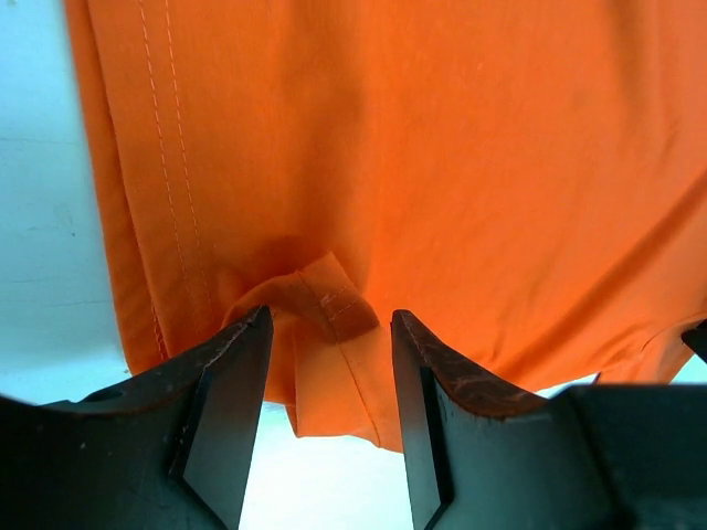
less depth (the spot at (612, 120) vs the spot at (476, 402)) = spot at (476, 402)
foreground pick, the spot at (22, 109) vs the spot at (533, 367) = spot at (22, 109)
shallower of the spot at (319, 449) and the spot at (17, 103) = spot at (17, 103)
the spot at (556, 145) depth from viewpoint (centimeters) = 20.0
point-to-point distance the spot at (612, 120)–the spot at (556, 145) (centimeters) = 3.9
